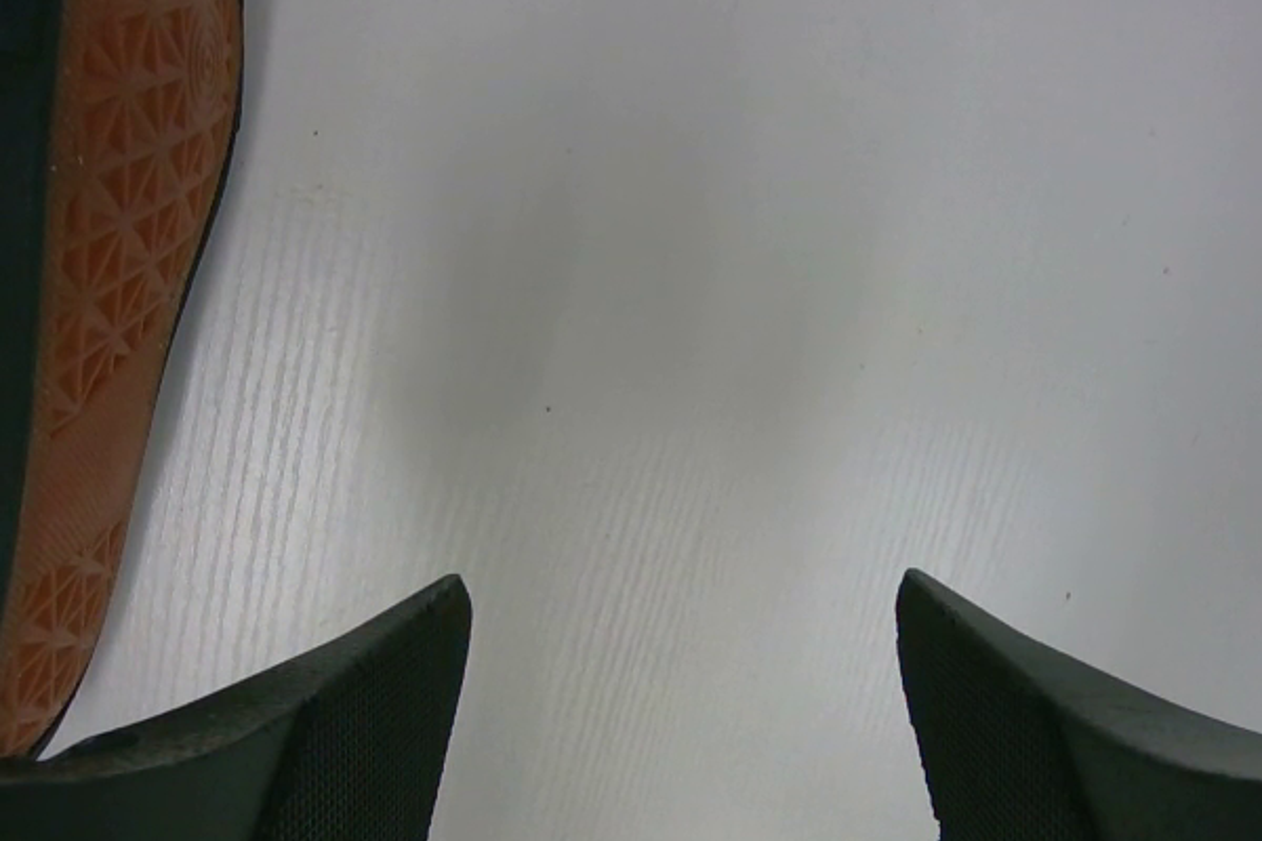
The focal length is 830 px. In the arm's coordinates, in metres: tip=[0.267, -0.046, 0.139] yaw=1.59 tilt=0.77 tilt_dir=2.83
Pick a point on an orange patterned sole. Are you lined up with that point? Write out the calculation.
Orange patterned sole: pixel (152, 47)
Spot straight below the gripper: (561, 484)
Offset right in the picture: about -0.092 m
Offset up in the picture: about 0.104 m
Picture right, in the arm's axes = (cos(yaw), sin(yaw)) = (cos(1.59), sin(1.59)) = (-0.019, 1.000)
Picture up, in the arm's axes = (-sin(yaw), cos(yaw)) = (-1.000, -0.019)
Move = offset right * picture right + offset up * picture up = -0.092 * (-0.019, 1.000) + 0.104 * (-1.000, -0.019) = (-0.102, -0.094) m
New position = tip + move = (0.267, -0.046) + (-0.102, -0.094) = (0.165, -0.140) m
Distance to move = sqrt((-0.102)^2 + (-0.094)^2) = 0.139 m
Lined up (within 0.02 m)? 0.139 >= 0.02, so no
